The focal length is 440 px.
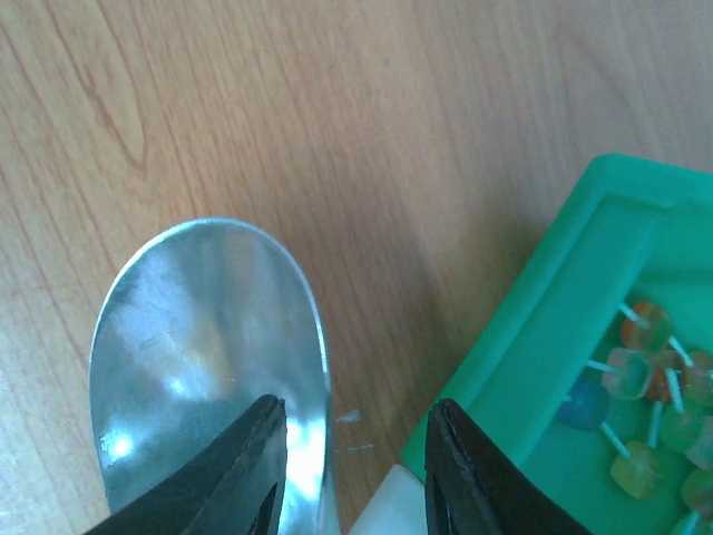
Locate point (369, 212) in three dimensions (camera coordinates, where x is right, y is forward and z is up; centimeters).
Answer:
(0.4, 15.1, 1.9)

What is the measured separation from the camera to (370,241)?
0.496 feet

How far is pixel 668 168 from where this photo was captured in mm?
130

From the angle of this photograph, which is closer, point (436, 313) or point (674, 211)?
point (674, 211)

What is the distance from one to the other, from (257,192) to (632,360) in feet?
0.520

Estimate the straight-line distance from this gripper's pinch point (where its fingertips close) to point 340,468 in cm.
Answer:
6.6

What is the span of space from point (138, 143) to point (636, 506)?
0.239 meters

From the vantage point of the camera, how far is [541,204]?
6.75 inches

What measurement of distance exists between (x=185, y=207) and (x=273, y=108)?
0.042 meters

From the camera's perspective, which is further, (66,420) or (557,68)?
(557,68)

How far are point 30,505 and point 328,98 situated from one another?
0.152 meters

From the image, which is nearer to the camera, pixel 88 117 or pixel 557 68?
pixel 88 117

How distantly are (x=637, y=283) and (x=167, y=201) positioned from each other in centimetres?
17.7

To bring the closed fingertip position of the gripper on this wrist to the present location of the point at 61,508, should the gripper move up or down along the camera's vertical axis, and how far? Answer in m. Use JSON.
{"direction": "down", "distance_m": 0.037}

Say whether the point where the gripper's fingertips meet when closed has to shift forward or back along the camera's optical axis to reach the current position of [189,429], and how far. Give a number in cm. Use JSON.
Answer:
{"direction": "forward", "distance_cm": 3.1}

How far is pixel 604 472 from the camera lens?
0.181 m

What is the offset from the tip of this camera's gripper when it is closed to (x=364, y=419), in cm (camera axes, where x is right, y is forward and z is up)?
(0.2, 5.7, -2.0)

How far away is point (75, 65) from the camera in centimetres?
12.3

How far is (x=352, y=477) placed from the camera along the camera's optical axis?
152 millimetres

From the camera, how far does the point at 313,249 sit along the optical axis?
0.478 feet

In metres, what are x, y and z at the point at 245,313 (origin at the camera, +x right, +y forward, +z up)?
(-0.033, 0.130, -0.014)

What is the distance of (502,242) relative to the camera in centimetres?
16.7

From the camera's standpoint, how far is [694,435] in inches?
7.36

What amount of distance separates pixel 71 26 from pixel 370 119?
9.2 centimetres

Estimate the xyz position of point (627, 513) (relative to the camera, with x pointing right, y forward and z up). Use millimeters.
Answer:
(116, 185, -105)
